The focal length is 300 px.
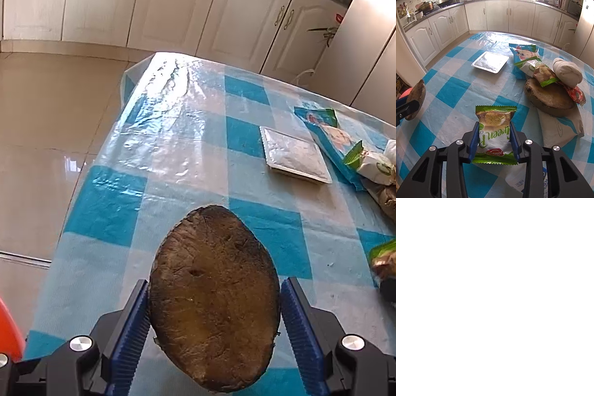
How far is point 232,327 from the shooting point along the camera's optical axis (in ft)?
0.35

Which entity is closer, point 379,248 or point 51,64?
point 379,248

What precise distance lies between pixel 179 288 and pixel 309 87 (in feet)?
4.88

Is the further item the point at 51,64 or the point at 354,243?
the point at 51,64

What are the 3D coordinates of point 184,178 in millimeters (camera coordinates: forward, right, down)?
(203, -9, -13)

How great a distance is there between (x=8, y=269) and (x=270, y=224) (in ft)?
2.47

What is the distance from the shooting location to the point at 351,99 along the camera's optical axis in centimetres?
100.0

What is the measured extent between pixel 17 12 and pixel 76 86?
718 mm

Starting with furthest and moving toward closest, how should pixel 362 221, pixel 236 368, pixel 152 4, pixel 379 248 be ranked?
1. pixel 152 4
2. pixel 362 221
3. pixel 379 248
4. pixel 236 368

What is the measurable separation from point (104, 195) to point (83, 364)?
11.9 centimetres

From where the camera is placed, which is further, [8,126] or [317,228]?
[8,126]

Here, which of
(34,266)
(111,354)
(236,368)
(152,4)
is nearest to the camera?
(111,354)

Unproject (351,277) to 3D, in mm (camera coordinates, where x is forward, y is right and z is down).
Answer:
(180, 105, 53)

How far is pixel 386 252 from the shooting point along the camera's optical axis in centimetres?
18.7

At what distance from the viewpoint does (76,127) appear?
1115mm

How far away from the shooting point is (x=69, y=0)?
4.188ft

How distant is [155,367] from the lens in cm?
11.4

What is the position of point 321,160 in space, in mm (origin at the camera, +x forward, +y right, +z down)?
(255, 112, -35)

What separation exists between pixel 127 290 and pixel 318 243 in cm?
13.2

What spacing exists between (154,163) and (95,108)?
1.17 meters

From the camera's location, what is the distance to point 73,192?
35.57 inches

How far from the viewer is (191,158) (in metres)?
0.22

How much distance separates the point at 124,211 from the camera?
17.0 cm
